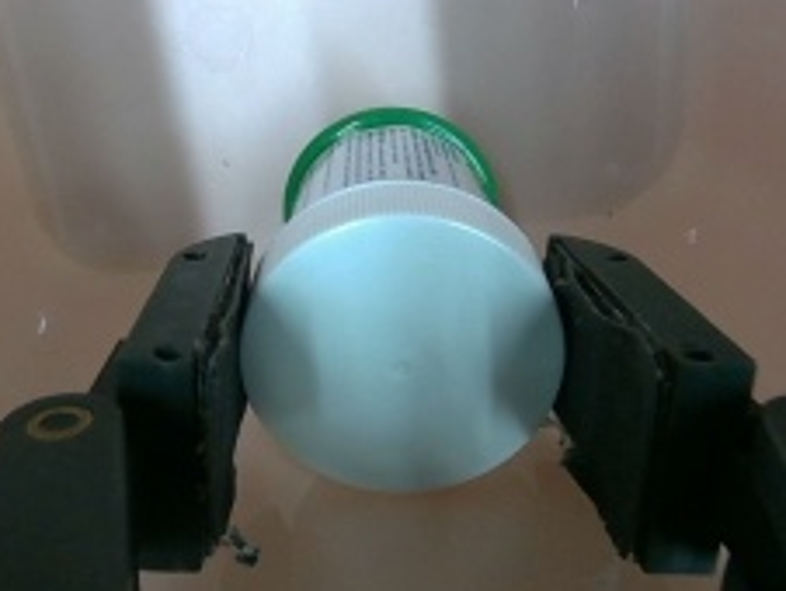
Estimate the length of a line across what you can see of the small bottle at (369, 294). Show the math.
True size ≈ 3.3 cm
Edges: (261, 267), (561, 342)
Size in the image = √((561 − 261)² + (342 − 267)²) = 309 px
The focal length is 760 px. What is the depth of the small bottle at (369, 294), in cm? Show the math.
Distance = focal length × true size / size in the image = 760 × 3.3 / 309 = 8.1 cm
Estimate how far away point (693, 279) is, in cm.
18.2
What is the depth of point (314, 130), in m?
0.164
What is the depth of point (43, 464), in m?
0.061
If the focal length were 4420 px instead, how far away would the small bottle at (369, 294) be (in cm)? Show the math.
Distance = focal length × true size / size in the image = 4420 × 3.3 / 309 = 47.2 cm
